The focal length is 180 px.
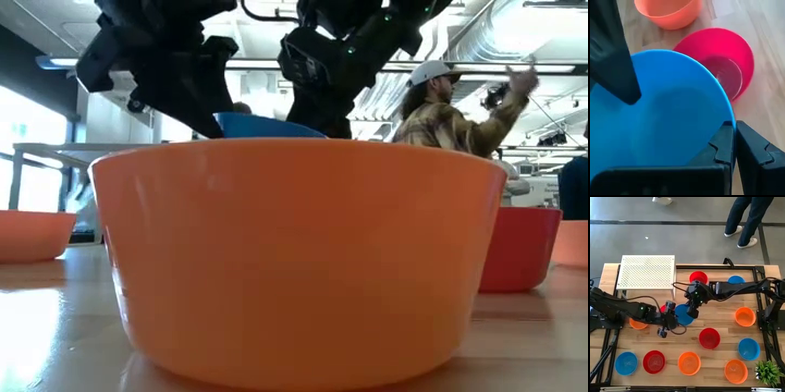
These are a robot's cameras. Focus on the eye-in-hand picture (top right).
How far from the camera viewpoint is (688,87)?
139 mm

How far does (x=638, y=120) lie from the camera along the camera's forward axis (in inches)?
6.33

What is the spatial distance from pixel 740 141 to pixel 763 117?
0.519 ft

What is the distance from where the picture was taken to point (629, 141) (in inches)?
6.26

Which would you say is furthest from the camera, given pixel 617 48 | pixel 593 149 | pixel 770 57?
pixel 770 57

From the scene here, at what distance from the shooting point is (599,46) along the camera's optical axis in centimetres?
11.6

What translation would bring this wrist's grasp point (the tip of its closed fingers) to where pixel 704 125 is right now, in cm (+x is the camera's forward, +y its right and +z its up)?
(2.7, -1.7, -0.2)

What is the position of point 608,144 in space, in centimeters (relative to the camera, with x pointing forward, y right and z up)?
(15.0, -6.1, -3.7)

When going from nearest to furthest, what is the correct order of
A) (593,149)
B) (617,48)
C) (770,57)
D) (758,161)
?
1. (758,161)
2. (617,48)
3. (593,149)
4. (770,57)

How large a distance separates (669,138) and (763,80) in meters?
0.16

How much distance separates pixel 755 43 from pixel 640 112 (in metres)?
0.20

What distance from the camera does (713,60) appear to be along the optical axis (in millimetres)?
274

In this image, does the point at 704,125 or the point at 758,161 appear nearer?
the point at 758,161

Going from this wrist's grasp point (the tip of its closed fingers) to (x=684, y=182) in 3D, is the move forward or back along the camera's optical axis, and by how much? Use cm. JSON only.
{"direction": "back", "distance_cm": 7.0}

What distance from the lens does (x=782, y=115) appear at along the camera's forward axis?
8.35 inches

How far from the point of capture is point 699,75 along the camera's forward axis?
0.415ft

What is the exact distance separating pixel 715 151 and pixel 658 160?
0.313 ft

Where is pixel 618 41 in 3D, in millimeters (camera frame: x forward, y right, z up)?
(122, -44, 36)

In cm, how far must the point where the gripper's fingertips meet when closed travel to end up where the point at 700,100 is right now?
3.8

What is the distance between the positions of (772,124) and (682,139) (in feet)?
0.43

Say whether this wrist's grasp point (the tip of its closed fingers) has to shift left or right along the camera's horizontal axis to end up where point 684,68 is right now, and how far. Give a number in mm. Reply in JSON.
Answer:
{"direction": "left", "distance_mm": 32}

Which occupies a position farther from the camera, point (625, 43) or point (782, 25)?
point (782, 25)

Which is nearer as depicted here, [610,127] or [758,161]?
[758,161]

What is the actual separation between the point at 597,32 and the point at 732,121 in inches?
3.78

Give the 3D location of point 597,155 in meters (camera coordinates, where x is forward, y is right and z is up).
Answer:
(0.144, -0.066, -0.043)

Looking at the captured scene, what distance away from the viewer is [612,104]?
0.15m

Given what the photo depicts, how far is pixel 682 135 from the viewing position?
0.14 m
